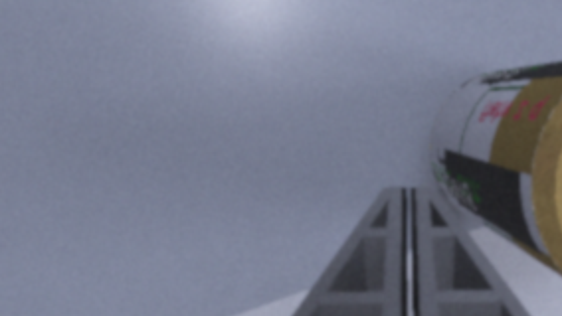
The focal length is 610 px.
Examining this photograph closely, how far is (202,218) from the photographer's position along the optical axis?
26.0 cm

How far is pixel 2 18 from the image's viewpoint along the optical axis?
0.255m

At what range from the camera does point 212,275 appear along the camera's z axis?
262 mm

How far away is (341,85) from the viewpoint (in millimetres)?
254

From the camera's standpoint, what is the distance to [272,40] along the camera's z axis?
25.3cm

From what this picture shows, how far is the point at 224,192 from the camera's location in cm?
25.9

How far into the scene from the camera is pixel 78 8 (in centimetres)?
25.4

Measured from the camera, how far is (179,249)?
26.2 cm
